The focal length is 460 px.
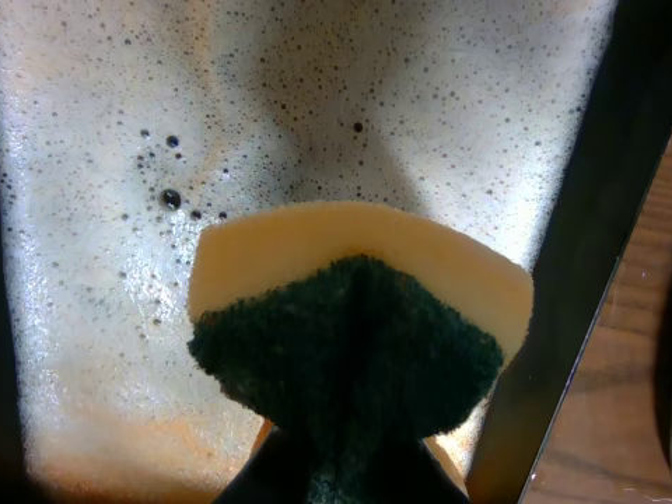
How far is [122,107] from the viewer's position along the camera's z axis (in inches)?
5.38

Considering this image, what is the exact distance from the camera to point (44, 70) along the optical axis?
13.2 cm

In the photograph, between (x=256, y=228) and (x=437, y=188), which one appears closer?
(x=256, y=228)

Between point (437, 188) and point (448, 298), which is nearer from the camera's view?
point (448, 298)

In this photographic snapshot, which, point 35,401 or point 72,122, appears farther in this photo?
point 35,401

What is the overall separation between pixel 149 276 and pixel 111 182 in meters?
0.03

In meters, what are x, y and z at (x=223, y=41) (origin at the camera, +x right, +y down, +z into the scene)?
(-0.032, -0.061, 0.130)

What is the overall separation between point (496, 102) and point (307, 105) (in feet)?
0.19

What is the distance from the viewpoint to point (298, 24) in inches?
5.08

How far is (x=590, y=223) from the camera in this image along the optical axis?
0.13 meters

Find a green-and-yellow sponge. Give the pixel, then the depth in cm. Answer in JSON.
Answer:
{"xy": [360, 315], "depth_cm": 6.9}

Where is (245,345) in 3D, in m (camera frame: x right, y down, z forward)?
(-0.014, 0.014, 0.069)

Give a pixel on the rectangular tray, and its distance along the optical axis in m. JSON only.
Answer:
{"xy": [102, 282], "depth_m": 0.157}

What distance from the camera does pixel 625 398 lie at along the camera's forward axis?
18.7 cm

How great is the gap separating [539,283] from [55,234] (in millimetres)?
162

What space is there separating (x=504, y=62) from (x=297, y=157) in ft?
0.22

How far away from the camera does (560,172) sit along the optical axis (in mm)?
144

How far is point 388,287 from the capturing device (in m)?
0.07

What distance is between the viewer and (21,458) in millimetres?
175
